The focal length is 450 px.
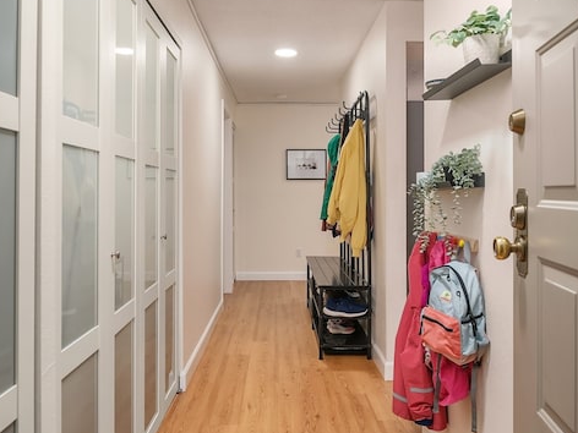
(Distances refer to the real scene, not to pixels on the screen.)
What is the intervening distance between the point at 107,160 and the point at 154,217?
2.22 ft

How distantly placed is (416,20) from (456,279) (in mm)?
2083

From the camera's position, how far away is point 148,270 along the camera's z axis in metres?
2.08

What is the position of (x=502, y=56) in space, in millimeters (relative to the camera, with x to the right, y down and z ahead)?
(657, -493, 1397)

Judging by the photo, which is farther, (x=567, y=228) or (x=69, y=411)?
(x=69, y=411)

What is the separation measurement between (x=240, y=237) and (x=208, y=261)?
8.26ft

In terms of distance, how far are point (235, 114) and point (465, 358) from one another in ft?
17.0

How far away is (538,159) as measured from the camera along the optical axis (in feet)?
2.95

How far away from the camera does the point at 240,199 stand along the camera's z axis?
6296 millimetres

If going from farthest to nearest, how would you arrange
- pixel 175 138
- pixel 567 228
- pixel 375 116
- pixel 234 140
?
pixel 234 140 > pixel 375 116 > pixel 175 138 > pixel 567 228

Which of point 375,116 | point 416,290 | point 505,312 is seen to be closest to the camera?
point 505,312

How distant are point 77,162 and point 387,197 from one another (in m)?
2.14

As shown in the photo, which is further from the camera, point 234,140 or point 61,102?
point 234,140

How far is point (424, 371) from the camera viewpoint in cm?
176

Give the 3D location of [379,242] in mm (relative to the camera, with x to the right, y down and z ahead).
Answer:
(647, 188, 3288)

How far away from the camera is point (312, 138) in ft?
20.7

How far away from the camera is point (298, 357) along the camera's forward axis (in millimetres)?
3408

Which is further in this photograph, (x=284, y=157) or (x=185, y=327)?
(x=284, y=157)

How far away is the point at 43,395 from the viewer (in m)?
1.14

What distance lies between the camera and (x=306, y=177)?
6.32 m

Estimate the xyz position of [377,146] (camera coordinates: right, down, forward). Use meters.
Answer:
(0.64, -0.51, 3.27)

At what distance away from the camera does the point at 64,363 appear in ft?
4.09

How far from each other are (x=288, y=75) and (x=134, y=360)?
12.0ft
